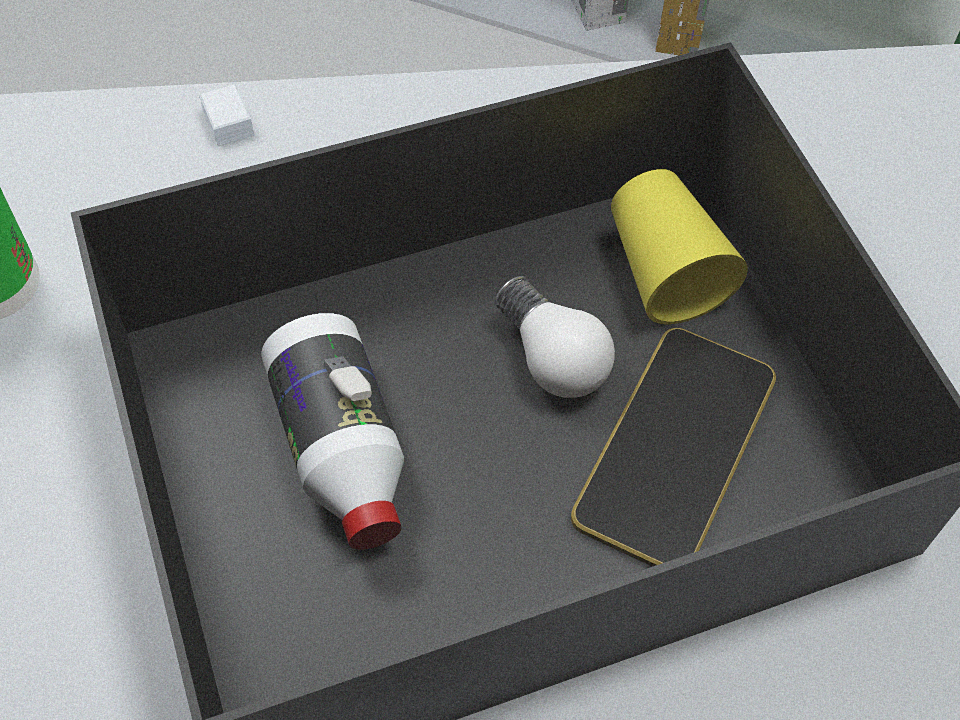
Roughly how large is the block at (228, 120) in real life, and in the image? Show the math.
Actual span ~ 3.8 cm
Opposite edges: (219, 89), (234, 141)
Span in pixels = sqrt((234 - 219)**2 + (141 - 89)**2) = 54 px
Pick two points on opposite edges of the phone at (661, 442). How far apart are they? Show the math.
Actual span ~ 7.4 cm
Opposite edges: (617, 422), (732, 475)
Span in pixels = sqrt((732 - 617)**2 + (475 - 422)**2) = 127 px
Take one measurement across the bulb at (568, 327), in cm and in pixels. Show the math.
Actual span ~ 4.4 cm
Opposite edges: (525, 349), (592, 315)
Span in pixels = sqrt((592 - 525)**2 + (349 - 315)**2) = 75 px
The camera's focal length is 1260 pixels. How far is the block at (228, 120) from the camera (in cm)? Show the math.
Depth = focal length * actual span / span in pixels = 1260 * 3.8 / 54 = 88.7 cm
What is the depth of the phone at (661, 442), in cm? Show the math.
Depth = focal length * actual span / span in pixels = 1260 * 7.4 / 127 = 73.4 cm
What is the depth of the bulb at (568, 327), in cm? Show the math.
Depth = focal length * actual span / span in pixels = 1260 * 4.4 / 75 = 73.9 cm
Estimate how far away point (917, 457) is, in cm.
68.3
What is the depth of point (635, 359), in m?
0.78
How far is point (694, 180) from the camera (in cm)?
85.6
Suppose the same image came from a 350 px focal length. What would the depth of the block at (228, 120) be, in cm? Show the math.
Depth = focal length * actual span / span in pixels = 350 * 3.8 / 54 = 24.6 cm
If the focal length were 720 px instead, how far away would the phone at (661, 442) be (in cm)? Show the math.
Depth = focal length * actual span / span in pixels = 720 * 7.4 / 127 = 42.0 cm
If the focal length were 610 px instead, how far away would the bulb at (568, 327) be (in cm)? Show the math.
Depth = focal length * actual span / span in pixels = 610 * 4.4 / 75 = 35.8 cm
